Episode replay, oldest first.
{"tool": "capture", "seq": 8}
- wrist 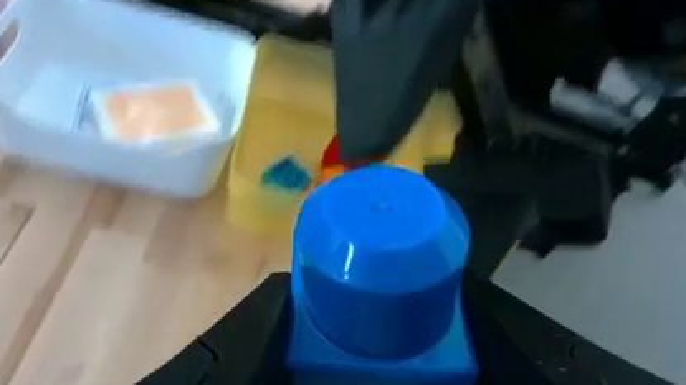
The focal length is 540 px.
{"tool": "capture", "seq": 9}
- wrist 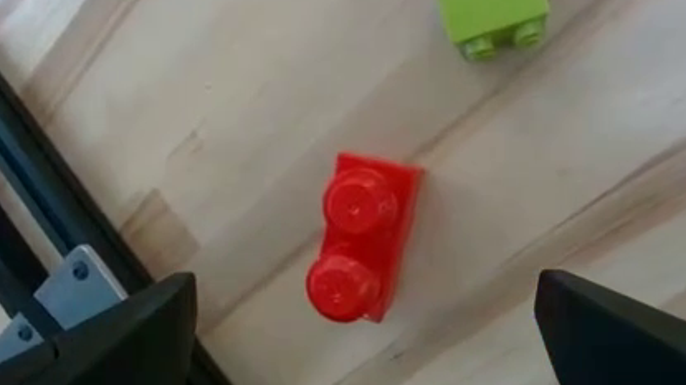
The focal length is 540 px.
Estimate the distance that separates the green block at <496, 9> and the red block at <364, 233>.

Approximately 8.7 centimetres.

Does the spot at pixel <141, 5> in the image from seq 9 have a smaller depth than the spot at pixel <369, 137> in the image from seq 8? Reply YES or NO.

NO.

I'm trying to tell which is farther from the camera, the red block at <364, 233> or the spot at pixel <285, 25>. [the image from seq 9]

The spot at pixel <285, 25>.

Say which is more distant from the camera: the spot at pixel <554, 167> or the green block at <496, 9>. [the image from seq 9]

The spot at pixel <554, 167>.

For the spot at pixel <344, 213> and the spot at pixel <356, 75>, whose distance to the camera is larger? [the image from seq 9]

The spot at pixel <356, 75>.

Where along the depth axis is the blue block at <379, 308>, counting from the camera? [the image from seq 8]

Approximately 7.5 centimetres.

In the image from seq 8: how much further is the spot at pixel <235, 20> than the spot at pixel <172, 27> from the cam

Approximately 12.7 centimetres.

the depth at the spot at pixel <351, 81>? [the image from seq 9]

Approximately 22.4 centimetres.

